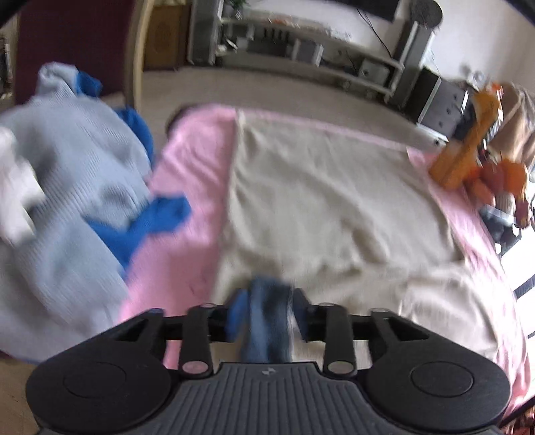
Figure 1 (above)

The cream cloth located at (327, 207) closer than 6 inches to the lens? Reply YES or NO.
NO.

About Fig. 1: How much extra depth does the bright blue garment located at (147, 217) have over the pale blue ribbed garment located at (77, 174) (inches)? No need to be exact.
4 inches.

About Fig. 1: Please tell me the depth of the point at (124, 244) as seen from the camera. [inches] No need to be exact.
8 inches.

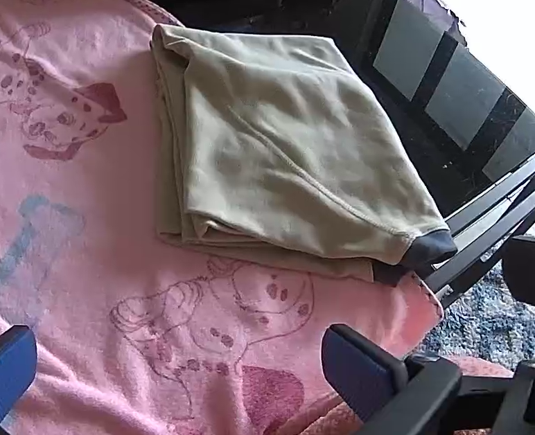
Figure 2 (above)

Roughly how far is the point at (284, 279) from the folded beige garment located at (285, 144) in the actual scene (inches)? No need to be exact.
4 inches.

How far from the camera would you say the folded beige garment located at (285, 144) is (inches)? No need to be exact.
16 inches.

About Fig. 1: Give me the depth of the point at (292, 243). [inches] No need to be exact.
11 inches.

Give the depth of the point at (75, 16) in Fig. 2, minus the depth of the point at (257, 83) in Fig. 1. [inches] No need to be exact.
-47 inches.

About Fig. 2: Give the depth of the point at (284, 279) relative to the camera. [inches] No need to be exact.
15 inches.

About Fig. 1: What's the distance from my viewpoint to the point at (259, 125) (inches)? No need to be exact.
18 inches.

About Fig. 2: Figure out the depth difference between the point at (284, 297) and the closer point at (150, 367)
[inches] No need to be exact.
2 inches.

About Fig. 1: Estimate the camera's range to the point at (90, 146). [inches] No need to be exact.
6 inches.

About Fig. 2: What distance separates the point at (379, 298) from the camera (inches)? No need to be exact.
15 inches.

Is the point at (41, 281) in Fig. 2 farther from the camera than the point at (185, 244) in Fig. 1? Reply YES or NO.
YES.

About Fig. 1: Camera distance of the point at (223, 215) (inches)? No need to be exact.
12 inches.

